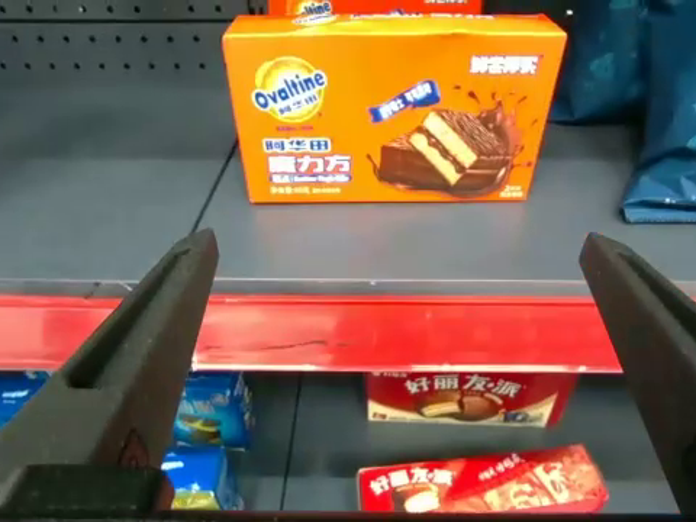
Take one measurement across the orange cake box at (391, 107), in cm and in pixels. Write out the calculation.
True span ≈ 18.1 cm
Edges: (234, 109), (549, 106)
Span in the image = √((549 − 234)² + (109 − 106)²) = 315 px
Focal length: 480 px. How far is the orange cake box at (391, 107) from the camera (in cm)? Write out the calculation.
Distance from the camera = focal length × true span / span in the image = 480 × 18.1 / 315 = 27.6 cm
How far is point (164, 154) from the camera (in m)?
0.362
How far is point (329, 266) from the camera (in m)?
0.259
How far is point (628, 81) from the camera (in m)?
0.353
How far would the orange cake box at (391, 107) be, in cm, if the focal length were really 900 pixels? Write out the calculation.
Distance from the camera = focal length × true span / span in the image = 900 × 18.1 / 315 = 51.7 cm
